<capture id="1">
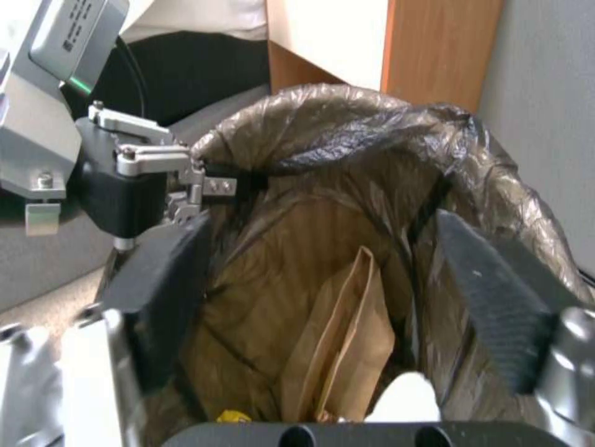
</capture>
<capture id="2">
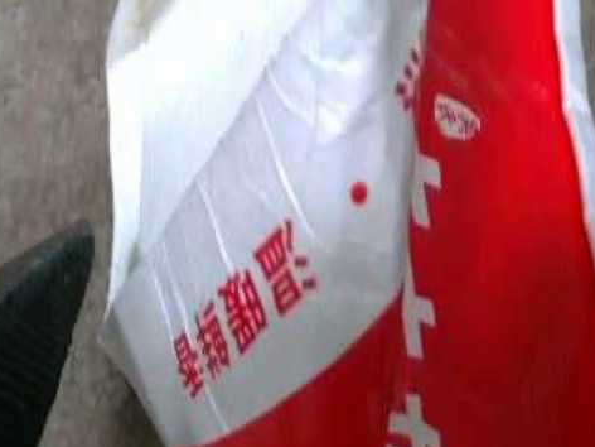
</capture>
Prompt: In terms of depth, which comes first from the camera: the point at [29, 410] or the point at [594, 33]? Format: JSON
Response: {"answer": "point at [29, 410]"}

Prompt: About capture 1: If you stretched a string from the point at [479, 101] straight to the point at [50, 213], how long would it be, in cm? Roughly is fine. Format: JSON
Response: {"answer_cm": 77}

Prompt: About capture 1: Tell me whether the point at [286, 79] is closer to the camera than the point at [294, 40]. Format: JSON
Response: {"answer": false}

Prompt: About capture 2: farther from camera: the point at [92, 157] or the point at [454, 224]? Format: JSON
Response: {"answer": "point at [92, 157]"}

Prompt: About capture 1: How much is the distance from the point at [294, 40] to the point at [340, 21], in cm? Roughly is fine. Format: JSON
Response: {"answer_cm": 17}

